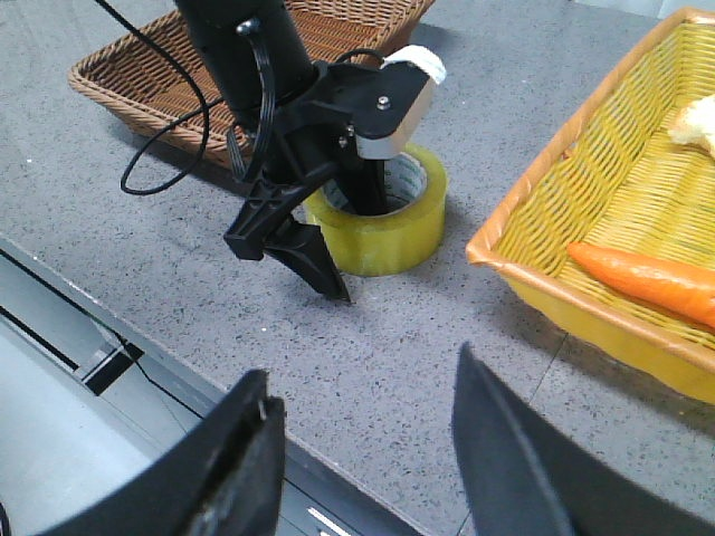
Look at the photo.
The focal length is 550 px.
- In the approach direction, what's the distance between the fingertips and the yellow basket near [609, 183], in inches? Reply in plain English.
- The yellow basket near [609, 183] lies ahead of the gripper tips, along the gripper axis, by 13 inches.
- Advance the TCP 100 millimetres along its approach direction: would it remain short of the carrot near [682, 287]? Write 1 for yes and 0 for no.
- 1
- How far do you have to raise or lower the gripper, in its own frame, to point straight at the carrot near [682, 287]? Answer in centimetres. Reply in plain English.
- The up/down offset of the carrot near [682, 287] from the tool axis, in the tool frame, is 6 centimetres down.
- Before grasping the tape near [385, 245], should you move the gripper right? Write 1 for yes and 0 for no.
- 1
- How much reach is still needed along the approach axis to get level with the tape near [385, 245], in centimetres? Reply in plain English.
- Moving straight along its axis, the tool tip reaches the level of the tape near [385, 245] after 27 centimetres.
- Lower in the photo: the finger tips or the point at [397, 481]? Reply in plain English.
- The point at [397, 481] is lower in the photo.
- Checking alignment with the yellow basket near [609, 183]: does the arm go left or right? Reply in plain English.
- The side of the gripper that the yellow basket near [609, 183] is on is the right.
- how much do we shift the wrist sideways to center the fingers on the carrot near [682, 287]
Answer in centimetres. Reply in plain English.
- The off-center distance of the carrot near [682, 287] from the gripper centerline is 19 centimetres to the right.
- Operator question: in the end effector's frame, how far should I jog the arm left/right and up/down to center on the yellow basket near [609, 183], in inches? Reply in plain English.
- The sideways and vertical offset from the gripper's axis to the yellow basket near [609, 183] is 8 inches to the right and 1 inch down.
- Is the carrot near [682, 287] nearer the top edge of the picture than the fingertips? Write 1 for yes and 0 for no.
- 1.
